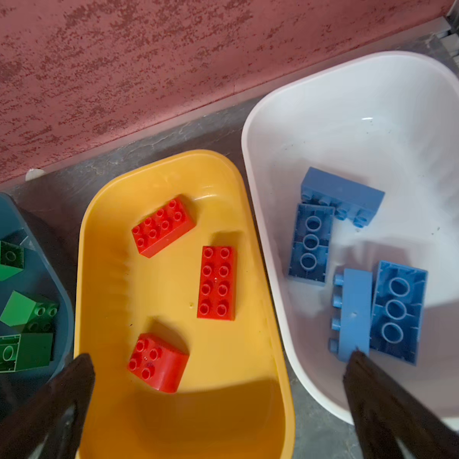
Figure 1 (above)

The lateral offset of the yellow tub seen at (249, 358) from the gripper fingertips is 3 centimeters to the right.
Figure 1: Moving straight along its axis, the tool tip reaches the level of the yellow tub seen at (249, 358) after 9 centimeters.
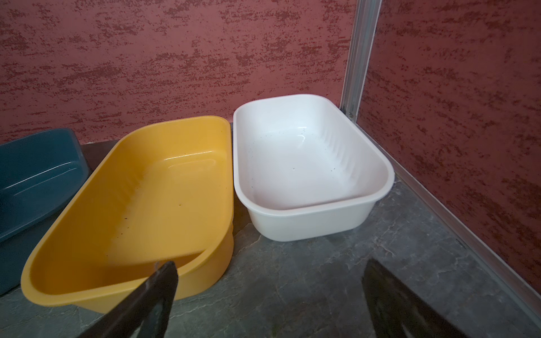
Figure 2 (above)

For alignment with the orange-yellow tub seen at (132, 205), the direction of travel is left.
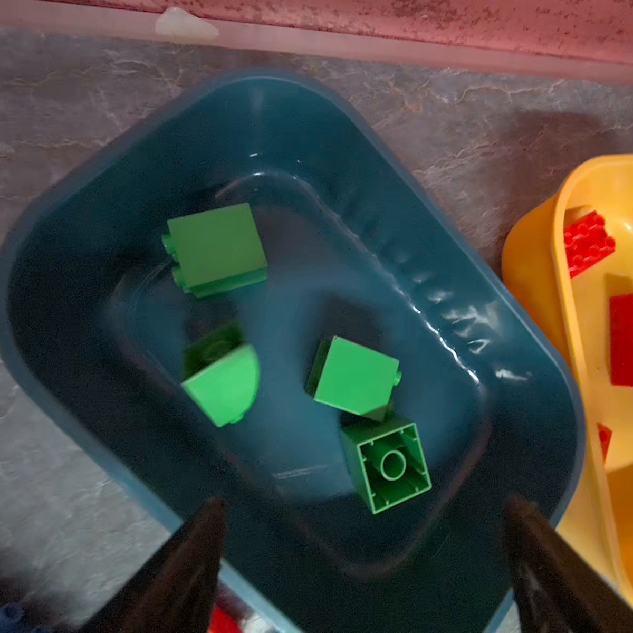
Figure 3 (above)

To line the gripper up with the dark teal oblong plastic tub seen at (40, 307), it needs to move 12 centimeters to the left.
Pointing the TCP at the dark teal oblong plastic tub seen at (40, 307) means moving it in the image up.
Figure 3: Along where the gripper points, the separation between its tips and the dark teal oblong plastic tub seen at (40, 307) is 6 centimeters.
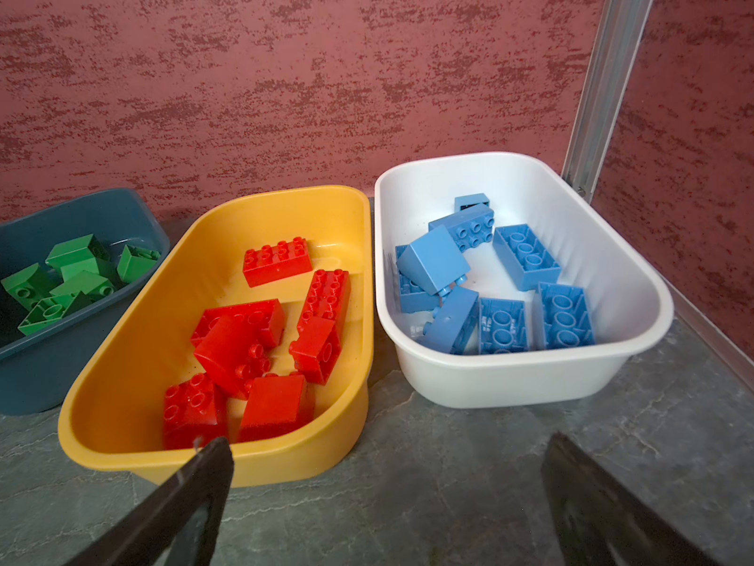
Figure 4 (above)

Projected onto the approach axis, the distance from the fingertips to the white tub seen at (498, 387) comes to 7 centimeters.
